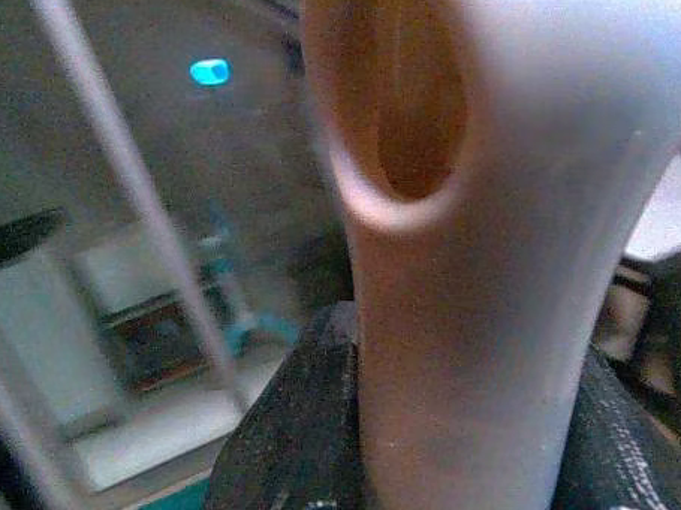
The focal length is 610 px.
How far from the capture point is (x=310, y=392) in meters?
0.065

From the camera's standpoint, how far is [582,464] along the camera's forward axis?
0.187 ft

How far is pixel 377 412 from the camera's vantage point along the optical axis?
61 millimetres

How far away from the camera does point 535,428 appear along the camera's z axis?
57 millimetres

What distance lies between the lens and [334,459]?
0.190 feet

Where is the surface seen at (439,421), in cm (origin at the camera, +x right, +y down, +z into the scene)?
(0.9, 1.6, 5.7)

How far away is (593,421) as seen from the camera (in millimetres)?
60

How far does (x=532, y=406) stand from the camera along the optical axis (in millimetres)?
56

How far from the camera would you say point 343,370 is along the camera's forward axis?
67 millimetres
